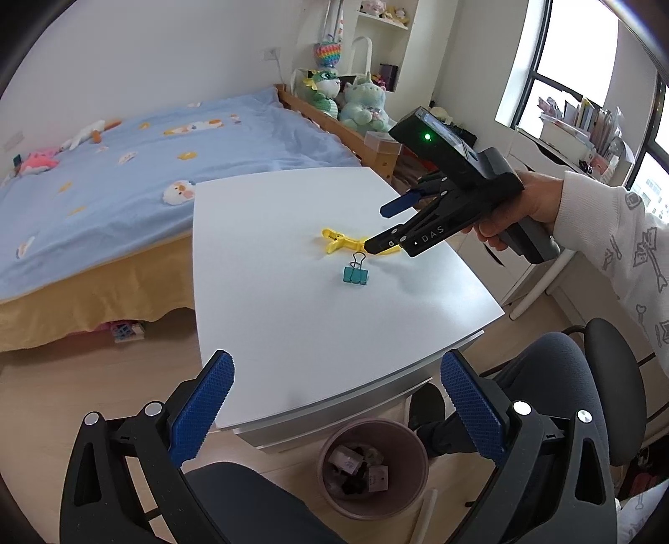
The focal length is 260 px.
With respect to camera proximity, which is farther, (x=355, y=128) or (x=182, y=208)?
(x=355, y=128)

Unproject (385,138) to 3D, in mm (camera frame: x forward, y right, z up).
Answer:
(483, 103, 310)

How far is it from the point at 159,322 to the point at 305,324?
2.380ft

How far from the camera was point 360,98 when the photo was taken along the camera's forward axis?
1.06 m

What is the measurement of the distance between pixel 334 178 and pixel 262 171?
0.558ft

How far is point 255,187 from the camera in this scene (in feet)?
1.25

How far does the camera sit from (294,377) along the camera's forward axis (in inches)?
7.90

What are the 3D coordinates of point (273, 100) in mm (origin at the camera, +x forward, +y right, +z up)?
(1053, -332, 943)

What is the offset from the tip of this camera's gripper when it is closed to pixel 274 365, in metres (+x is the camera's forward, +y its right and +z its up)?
(0.074, -0.053, -0.033)

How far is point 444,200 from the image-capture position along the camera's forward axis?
20.9 cm

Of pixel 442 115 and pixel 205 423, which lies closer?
pixel 205 423

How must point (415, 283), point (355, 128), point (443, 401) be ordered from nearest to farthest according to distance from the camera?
1. point (415, 283)
2. point (443, 401)
3. point (355, 128)

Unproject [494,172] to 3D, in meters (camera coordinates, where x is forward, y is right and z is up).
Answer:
(0.171, 0.130, 0.093)

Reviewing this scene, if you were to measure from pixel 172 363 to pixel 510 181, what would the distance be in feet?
2.76

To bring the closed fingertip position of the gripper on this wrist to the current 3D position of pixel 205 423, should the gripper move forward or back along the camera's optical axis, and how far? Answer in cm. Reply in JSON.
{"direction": "back", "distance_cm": 5.4}

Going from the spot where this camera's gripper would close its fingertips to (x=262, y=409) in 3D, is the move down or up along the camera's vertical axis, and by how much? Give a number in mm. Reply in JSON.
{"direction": "down", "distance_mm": 63}

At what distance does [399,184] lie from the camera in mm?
1353

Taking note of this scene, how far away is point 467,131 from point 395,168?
2.008 ft

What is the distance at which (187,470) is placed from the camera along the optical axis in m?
0.44

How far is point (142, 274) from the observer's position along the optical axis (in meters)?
0.44

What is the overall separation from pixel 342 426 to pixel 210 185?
1.641ft

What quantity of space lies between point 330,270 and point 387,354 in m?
0.11

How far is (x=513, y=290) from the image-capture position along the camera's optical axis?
884 mm

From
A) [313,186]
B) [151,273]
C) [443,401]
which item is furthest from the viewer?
[443,401]

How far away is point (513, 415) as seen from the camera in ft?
0.20

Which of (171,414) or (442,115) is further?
(442,115)

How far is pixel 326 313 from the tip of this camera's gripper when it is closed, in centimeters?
11.8
